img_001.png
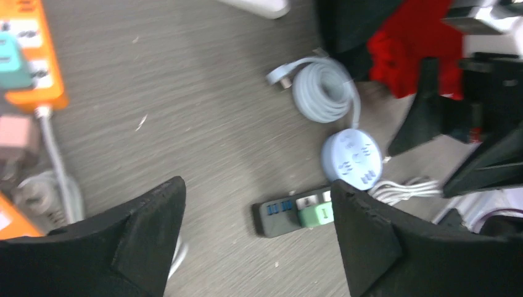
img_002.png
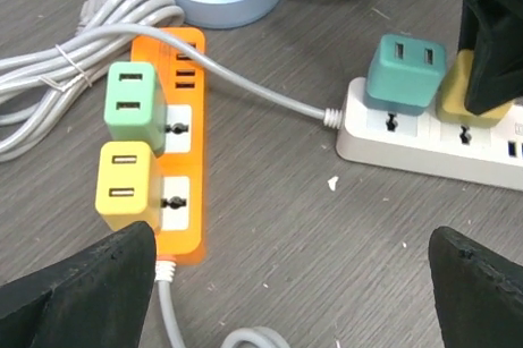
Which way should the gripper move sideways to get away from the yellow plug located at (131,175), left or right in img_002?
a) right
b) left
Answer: a
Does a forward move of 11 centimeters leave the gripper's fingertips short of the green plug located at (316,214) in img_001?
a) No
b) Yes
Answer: a
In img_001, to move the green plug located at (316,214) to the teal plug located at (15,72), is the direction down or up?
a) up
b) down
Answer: a
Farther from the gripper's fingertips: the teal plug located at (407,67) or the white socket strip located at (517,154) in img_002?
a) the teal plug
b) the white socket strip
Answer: b
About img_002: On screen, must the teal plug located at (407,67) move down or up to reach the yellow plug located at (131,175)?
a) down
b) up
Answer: a
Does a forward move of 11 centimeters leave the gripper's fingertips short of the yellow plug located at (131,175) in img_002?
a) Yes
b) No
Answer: b
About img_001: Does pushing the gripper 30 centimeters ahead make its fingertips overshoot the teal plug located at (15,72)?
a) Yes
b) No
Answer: a
